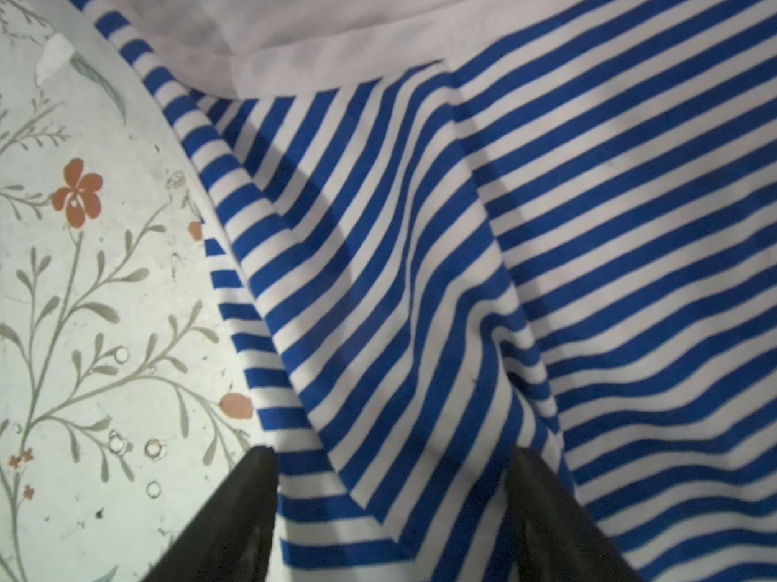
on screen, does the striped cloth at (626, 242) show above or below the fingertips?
Above.
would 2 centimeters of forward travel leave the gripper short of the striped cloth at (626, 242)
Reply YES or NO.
YES.
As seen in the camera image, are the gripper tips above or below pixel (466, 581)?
Above.
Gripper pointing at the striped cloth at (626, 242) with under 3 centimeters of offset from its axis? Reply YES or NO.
NO.
